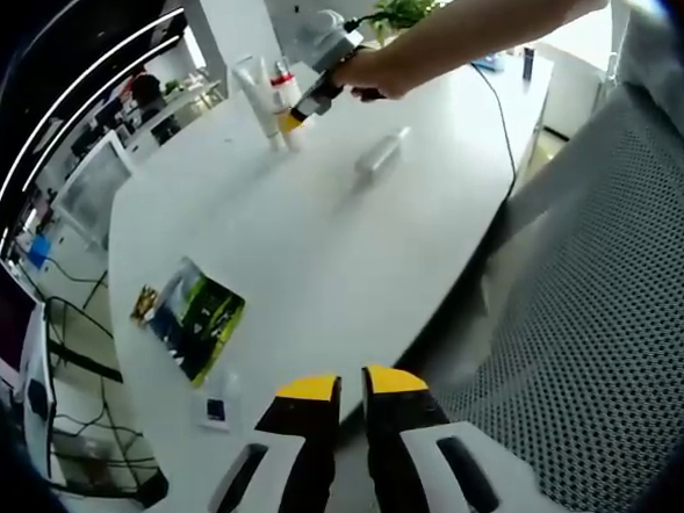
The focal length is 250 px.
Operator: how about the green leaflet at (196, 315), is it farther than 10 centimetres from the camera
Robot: yes
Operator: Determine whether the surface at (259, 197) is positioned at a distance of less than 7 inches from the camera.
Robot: no
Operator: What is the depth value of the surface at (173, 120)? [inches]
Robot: Depth: 103.0 inches.
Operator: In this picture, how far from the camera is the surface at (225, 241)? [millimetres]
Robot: The camera is 311 millimetres from the surface at (225, 241).
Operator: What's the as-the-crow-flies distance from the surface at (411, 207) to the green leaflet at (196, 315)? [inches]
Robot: Around 11.2 inches, point to point.
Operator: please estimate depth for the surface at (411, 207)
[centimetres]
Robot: That's 27.3 centimetres.
